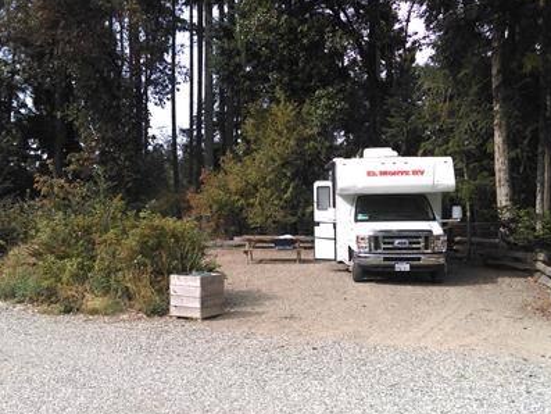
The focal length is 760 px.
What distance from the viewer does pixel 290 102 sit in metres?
32.1

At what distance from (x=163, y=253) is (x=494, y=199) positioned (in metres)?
17.1

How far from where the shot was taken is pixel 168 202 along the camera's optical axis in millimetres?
36006

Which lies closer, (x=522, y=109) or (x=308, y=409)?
(x=308, y=409)

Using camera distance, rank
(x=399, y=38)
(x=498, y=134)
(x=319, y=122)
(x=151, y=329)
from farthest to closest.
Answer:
(x=399, y=38)
(x=319, y=122)
(x=498, y=134)
(x=151, y=329)

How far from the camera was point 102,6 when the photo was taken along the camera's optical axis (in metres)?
36.4

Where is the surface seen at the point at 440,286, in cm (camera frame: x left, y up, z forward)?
(-356, -172, 1662)

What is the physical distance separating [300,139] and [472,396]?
21.2 m

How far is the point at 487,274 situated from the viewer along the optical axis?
19.1m

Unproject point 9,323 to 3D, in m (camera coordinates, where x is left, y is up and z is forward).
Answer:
(4.21, -1.83, 11.96)

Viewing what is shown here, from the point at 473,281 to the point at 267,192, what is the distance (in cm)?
1056

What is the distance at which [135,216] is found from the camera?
15.2 meters

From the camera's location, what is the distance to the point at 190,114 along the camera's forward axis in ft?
154

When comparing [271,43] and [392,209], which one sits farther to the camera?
[271,43]

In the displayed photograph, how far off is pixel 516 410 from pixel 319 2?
1191 inches

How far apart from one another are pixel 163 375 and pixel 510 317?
22.4 ft

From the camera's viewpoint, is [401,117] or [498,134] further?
[401,117]

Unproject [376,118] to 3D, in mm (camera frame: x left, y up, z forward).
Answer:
(-4770, 4157, 36138)

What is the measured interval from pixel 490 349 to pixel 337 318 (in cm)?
309

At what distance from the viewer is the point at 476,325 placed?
1190 cm

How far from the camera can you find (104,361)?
29.1 feet

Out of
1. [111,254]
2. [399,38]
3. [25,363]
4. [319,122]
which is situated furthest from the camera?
[399,38]

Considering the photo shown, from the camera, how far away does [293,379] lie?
8.01 metres
